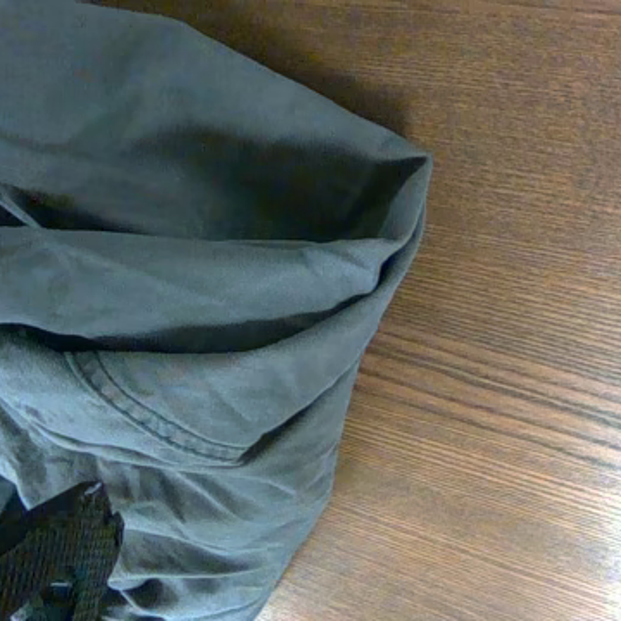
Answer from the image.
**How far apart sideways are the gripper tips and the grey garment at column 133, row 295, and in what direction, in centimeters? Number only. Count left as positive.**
7.7

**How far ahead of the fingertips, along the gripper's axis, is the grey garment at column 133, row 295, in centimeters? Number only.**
9.1

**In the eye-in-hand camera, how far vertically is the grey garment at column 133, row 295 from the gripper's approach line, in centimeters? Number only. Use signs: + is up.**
0.1

